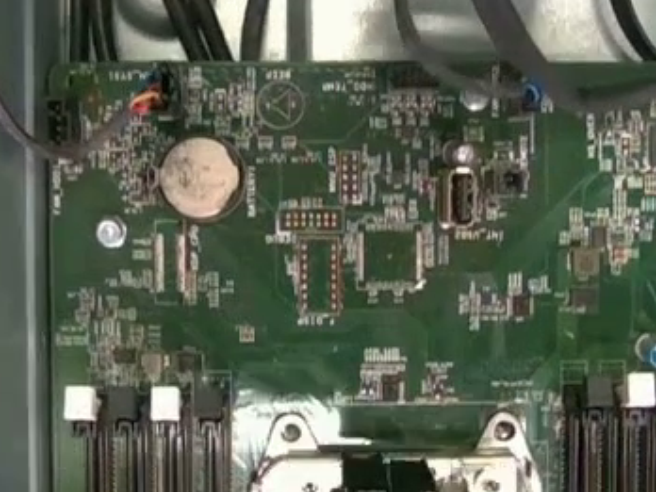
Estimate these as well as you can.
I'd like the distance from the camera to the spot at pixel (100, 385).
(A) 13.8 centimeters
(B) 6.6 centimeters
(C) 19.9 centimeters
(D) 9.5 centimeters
C
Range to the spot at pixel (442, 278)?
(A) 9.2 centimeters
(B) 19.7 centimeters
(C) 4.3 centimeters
B
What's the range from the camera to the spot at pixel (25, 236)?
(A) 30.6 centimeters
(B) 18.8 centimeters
B
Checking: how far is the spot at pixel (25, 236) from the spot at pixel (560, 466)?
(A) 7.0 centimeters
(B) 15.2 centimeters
B
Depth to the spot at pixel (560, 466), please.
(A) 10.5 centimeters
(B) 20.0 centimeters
B
